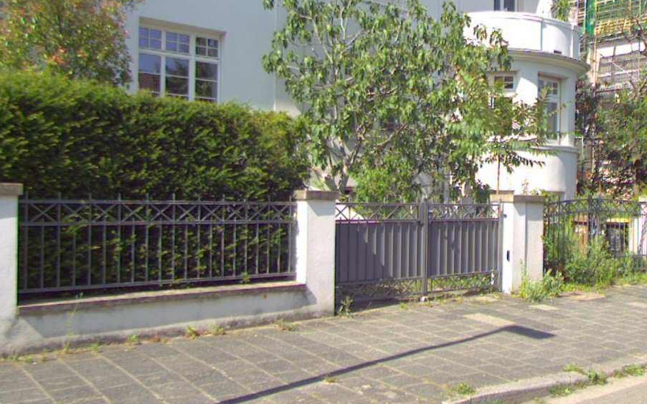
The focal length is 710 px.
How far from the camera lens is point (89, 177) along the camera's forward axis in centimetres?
695

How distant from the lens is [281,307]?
774 cm

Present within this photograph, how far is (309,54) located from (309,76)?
314 cm

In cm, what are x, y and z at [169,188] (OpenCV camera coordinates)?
(-152, -13, 735)

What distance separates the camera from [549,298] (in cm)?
935

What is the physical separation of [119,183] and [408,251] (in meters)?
3.59

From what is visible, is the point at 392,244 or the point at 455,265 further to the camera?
the point at 455,265

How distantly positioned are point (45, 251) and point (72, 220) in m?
0.34

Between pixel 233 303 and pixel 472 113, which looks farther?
pixel 472 113

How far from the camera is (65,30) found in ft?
30.1

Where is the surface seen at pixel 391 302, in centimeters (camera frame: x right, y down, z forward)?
(86, 121, 885)

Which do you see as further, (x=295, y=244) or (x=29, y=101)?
(x=295, y=244)

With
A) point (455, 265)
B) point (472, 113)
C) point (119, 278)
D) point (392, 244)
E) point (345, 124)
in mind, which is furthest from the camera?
point (345, 124)

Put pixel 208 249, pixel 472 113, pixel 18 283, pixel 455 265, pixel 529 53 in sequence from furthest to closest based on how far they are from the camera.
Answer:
pixel 529 53
pixel 472 113
pixel 455 265
pixel 208 249
pixel 18 283

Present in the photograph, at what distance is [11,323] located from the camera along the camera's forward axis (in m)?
6.29

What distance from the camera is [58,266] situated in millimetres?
6827

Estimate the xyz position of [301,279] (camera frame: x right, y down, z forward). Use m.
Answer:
(-0.23, 0.82, 7.95)

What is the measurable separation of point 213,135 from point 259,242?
1.20 metres

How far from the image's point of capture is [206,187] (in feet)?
24.5

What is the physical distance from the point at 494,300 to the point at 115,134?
498cm

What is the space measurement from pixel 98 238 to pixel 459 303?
4.35 m

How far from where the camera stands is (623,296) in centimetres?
970

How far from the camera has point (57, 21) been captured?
930cm
